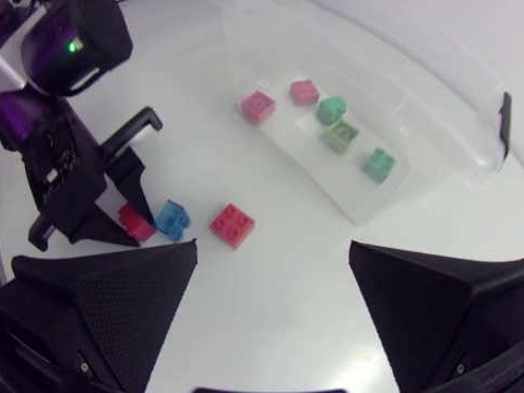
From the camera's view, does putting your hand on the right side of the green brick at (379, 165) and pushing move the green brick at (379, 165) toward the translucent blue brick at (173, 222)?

yes

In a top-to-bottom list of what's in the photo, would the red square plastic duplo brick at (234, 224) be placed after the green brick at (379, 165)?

yes

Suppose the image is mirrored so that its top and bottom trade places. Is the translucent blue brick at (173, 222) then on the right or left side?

left

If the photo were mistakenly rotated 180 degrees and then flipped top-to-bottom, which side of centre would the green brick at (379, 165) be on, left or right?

left

